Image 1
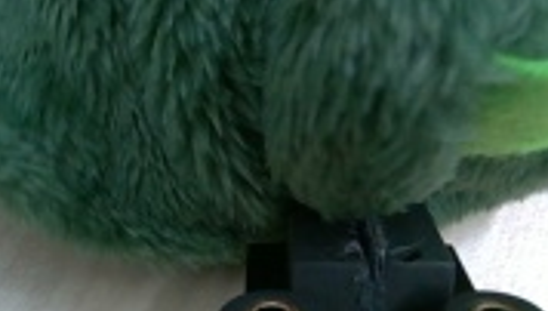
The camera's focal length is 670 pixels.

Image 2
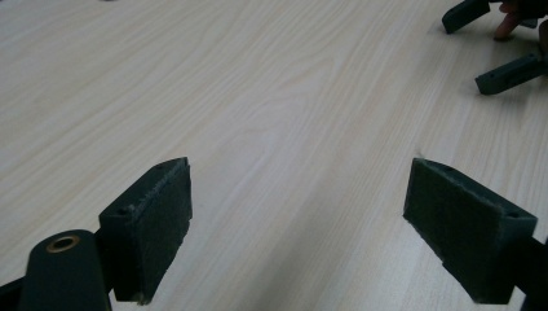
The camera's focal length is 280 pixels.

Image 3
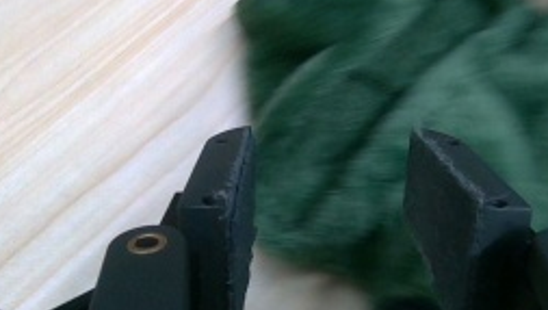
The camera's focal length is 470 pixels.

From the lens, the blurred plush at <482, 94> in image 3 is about 14.1 cm away.
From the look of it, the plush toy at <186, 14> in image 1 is 7.4 cm from the camera.
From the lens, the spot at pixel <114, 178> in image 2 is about 20.0 cm away.
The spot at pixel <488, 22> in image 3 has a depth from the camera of 16.6 cm.
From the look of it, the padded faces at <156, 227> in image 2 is 7.1 cm from the camera.
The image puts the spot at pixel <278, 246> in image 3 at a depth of 14.4 cm.
